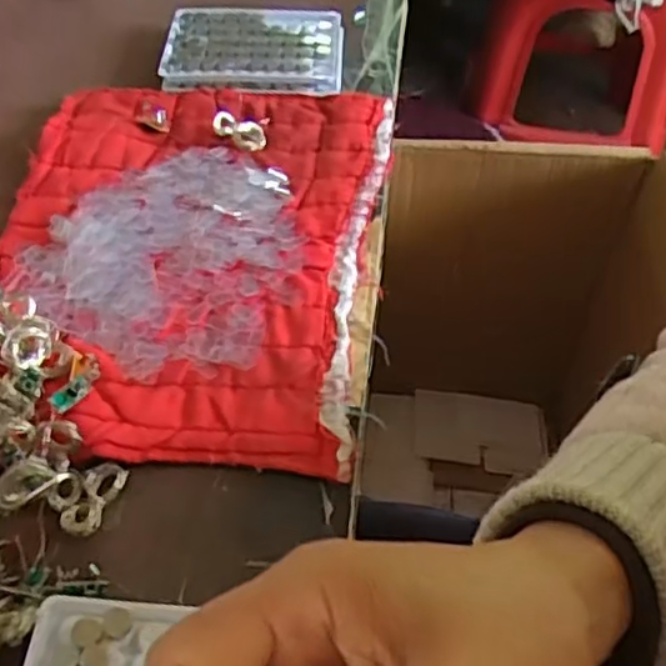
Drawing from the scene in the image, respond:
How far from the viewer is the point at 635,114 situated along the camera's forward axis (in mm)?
1362

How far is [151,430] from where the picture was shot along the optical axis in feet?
1.275

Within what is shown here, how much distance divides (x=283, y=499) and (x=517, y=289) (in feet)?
2.571

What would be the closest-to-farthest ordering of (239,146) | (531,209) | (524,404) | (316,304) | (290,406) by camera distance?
(290,406)
(316,304)
(239,146)
(531,209)
(524,404)

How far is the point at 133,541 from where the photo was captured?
1.170 ft

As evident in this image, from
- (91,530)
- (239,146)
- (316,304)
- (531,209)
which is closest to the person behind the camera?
(91,530)

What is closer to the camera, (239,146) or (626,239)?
(239,146)

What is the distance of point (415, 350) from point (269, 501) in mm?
838

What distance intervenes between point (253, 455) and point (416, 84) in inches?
60.33

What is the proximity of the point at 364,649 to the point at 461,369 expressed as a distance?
103.0cm

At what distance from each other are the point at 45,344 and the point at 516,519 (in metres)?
0.257

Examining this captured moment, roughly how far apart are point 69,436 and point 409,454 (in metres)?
0.961

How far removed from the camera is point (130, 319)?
43.3 centimetres

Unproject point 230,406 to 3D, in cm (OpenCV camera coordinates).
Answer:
(-5.1, 3.7, 40.0)

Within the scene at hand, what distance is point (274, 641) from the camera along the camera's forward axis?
7.75 inches

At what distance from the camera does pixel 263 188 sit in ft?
1.645

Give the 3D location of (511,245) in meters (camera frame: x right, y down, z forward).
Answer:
(0.226, -0.111, 1.029)

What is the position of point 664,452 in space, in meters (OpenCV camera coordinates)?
(0.113, 0.041, 0.282)

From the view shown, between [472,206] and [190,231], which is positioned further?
[472,206]

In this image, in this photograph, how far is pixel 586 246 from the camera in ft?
3.349

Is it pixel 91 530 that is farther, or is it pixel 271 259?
pixel 271 259

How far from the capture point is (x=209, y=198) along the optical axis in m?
0.493

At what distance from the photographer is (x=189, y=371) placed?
16.29 inches
